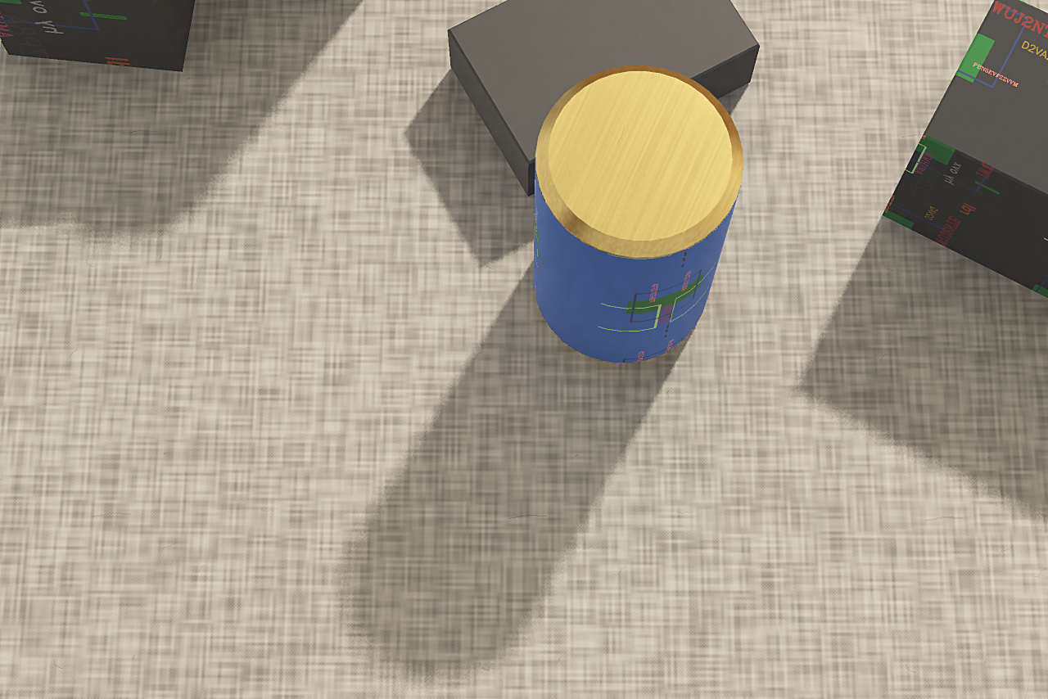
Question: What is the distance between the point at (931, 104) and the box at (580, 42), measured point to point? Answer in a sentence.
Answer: A straight line from the point at (931, 104) to the box at (580, 42) would be 14.2 centimetres long.

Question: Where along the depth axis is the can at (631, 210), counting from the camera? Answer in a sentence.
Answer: Seen from the camera, the can at (631, 210) lies at a depth of 57.4 centimetres.

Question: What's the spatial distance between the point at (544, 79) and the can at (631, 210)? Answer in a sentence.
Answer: The distance of the point at (544, 79) from the can at (631, 210) is about 12.7 centimetres.

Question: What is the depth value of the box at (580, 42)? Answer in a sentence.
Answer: The z-distance from the camera to the box at (580, 42) is 69.0 centimetres.

